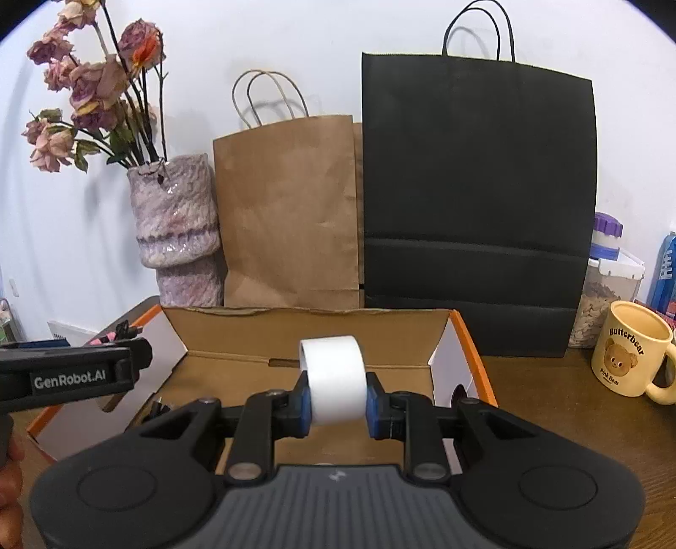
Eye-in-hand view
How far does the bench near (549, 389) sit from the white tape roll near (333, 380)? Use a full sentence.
The direct distance between the white tape roll near (333, 380) and the bench near (549, 389) works out to 10.9 inches.
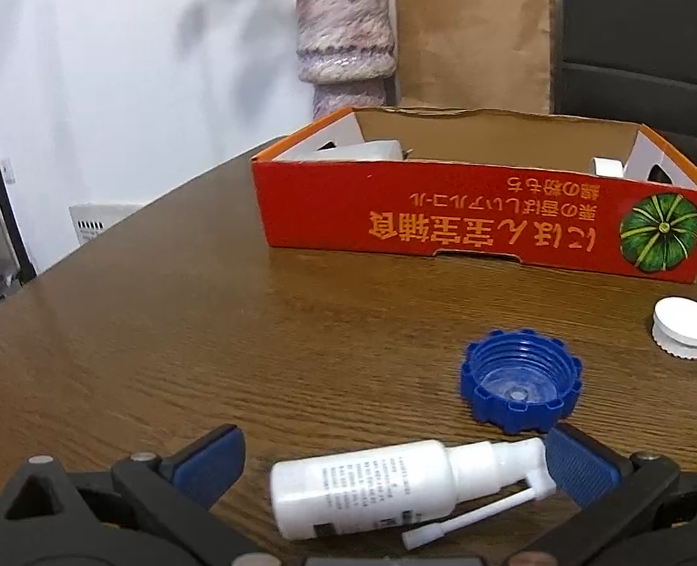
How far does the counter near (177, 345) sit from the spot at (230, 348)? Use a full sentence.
The direct distance between the spot at (230, 348) and the counter near (177, 345) works out to 1.5 inches.
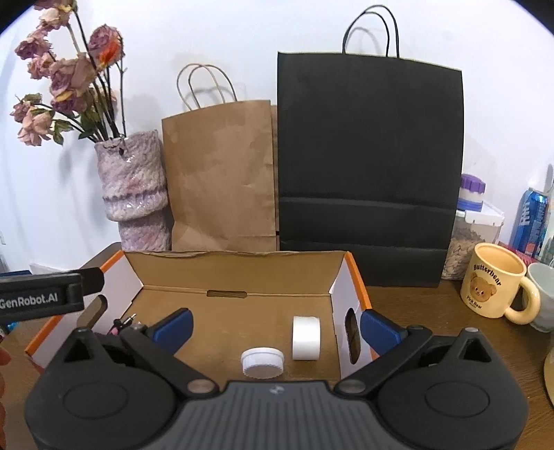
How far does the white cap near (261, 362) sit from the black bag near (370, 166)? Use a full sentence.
The direct distance between the black bag near (370, 166) and the white cap near (261, 362) works out to 10.3 inches.
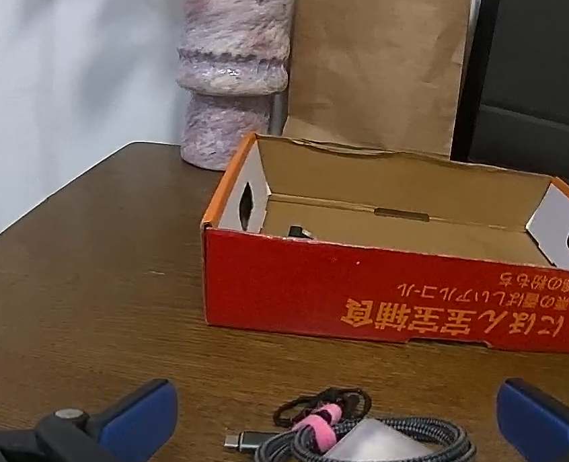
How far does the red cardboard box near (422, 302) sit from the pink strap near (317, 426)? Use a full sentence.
The direct distance between the pink strap near (317, 426) and the red cardboard box near (422, 302) works out to 4.6 inches.
